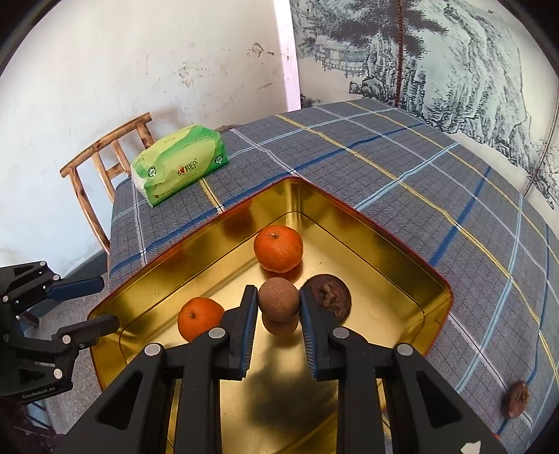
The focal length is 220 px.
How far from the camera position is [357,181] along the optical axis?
0.861 ft

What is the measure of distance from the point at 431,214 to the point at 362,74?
0.637m

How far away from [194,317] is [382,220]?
0.207 metres

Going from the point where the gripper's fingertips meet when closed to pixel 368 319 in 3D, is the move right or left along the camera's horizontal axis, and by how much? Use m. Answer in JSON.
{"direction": "right", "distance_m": 0.072}

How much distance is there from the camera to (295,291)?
11.3 cm

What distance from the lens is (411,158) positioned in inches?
11.66

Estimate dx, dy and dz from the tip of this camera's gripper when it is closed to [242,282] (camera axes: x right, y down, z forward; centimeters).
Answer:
(-3.3, 0.4, 5.8)

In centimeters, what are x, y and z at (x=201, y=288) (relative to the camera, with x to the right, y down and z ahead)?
(-7.0, 4.7, 18.6)

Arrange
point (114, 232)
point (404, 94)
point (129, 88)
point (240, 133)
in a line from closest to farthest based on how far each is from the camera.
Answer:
point (114, 232), point (240, 133), point (404, 94), point (129, 88)

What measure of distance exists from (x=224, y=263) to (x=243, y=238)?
3.0cm

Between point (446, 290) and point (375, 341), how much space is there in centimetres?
6.7

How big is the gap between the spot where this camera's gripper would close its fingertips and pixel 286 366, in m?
0.061

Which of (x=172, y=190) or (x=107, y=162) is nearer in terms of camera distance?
(x=172, y=190)

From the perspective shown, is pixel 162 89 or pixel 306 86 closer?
pixel 162 89

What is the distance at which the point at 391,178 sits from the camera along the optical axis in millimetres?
262

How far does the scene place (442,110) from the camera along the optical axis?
39.8 centimetres

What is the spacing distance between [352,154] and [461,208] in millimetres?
187

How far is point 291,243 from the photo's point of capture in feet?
0.559

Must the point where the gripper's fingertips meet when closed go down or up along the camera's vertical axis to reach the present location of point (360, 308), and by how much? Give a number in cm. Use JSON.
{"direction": "down", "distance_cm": 2.2}

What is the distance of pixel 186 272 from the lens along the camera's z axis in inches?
7.16

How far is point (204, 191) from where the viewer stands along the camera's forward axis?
277mm

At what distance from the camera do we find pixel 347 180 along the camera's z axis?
0.868 ft

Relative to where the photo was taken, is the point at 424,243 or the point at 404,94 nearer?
the point at 424,243

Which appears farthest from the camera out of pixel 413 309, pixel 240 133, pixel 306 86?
pixel 306 86

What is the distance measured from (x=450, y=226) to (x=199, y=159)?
13.43 inches

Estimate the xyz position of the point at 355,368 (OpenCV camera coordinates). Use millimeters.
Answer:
(25, 43, 58)

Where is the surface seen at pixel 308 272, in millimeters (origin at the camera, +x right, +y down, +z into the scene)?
(27, 31, 187)
